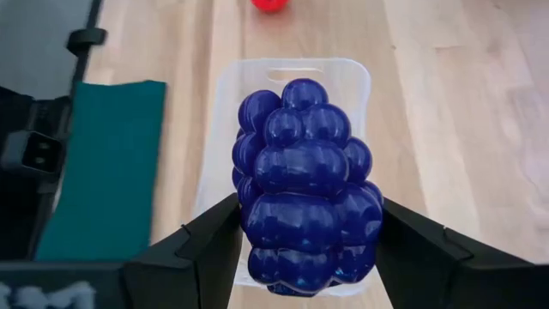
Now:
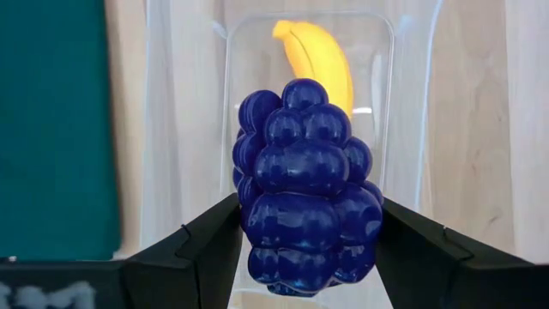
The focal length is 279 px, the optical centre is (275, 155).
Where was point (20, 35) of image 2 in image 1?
[103, 111]
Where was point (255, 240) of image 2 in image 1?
on the gripper
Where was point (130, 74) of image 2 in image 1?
[174, 139]
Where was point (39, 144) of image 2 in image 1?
[96, 183]
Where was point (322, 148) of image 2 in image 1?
moved
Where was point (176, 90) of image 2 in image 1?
[205, 151]
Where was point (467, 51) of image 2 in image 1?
[390, 135]
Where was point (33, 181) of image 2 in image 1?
[83, 210]
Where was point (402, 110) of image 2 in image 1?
hidden
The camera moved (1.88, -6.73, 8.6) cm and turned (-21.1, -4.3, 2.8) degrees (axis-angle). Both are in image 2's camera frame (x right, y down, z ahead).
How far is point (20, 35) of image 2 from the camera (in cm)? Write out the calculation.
In image 1: (103, 111)
Lens distortion: small
With the camera's turn undone = (103, 111) rotated by (21.1, 4.3, -2.8) degrees = (106, 8)
Parallax in x = 106 − 20 = 86 px
Pixels from centre = 106 − 275 = -169 px
Depth = (focal length × move right − pixels from centre × move ahead) ÷ parallax = (279 × 1.88 − (-169) × 8.6) ÷ 86 = (524.52 − (-1453.4)) ÷ 86 = 1977.92 ÷ 86 = 23.0 cm
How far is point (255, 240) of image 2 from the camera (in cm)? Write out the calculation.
In image 1: it moves with the camera, so can't triangulate
Depth by eye ≈ 7.5 cm
